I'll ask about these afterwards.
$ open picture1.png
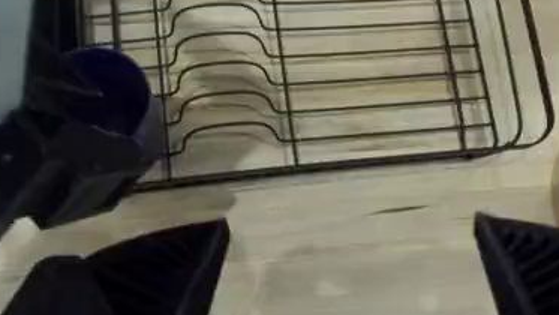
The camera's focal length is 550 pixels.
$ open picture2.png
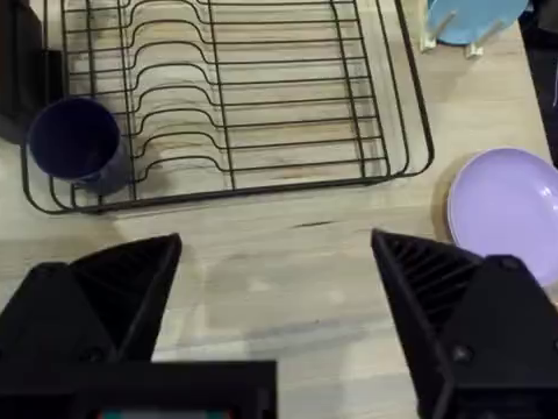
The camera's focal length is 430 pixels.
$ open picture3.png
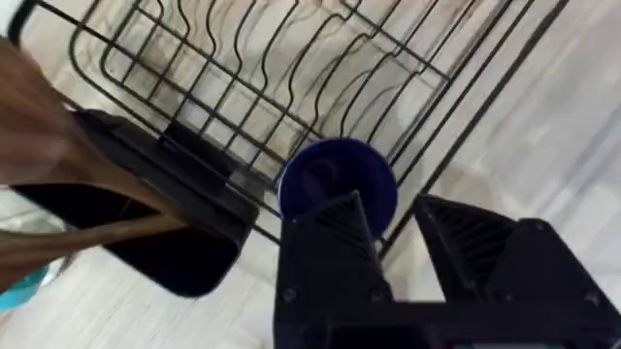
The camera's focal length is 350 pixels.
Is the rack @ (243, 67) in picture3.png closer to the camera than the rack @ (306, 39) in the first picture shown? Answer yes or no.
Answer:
yes
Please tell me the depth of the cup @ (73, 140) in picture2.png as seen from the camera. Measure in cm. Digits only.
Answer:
42.0
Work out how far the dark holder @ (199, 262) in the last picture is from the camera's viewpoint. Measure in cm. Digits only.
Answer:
25.5
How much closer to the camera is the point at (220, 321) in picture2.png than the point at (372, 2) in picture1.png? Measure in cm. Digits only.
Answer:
8.0
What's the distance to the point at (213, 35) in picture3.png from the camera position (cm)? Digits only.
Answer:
33.3
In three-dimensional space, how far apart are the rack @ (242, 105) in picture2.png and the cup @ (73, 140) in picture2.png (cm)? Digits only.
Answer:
20.0
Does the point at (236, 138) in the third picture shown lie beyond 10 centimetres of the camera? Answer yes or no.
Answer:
yes
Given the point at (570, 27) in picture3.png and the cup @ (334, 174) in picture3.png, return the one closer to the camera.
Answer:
cup @ (334, 174) in picture3.png
